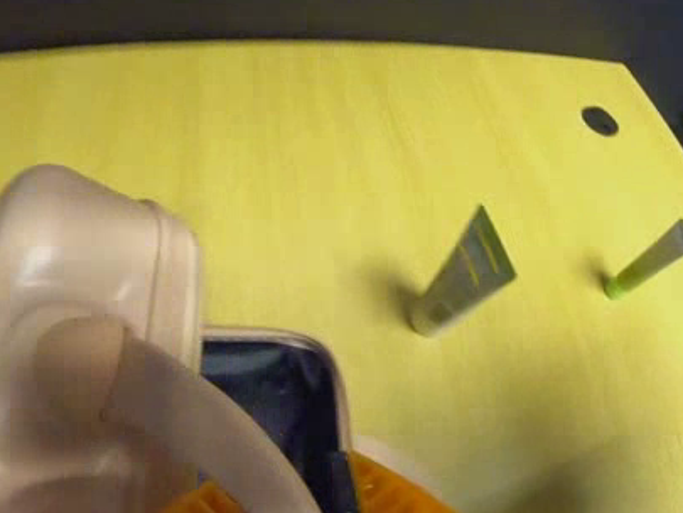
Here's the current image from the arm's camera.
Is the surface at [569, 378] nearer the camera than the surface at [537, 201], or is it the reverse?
surface at [569, 378]
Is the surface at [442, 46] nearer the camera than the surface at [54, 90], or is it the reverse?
surface at [54, 90]
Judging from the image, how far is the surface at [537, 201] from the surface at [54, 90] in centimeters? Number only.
53.8
